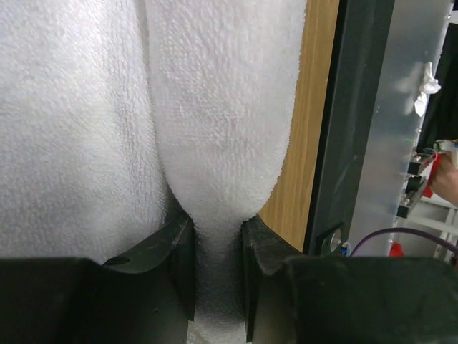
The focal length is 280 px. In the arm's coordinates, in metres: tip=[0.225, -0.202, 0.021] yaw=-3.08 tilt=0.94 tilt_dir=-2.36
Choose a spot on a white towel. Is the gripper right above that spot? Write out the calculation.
White towel: at (127, 96)
Spot straight below the gripper: (200, 198)
Gap right in the image ≈ -0.039 m
Gap up in the image ≈ 0.057 m
Image right, in the arm's axes = (cos(yaw), sin(yaw)) = (cos(-3.08), sin(-3.08)) = (-0.998, -0.062)
Image up, in the arm's axes = (-sin(yaw), cos(yaw)) = (0.062, -0.998)
Move = gap right * image right + gap up * image up = -0.039 * (-0.998, -0.062) + 0.057 * (0.062, -0.998) = (0.042, -0.054) m
Goal = tip + move = (0.225, -0.202) + (0.042, -0.054) = (0.267, -0.256) m
Distance to move = sqrt(0.042^2 + (-0.054)^2) = 0.068 m
Lined up (within 0.02 m)? 0.068 >= 0.02, so no
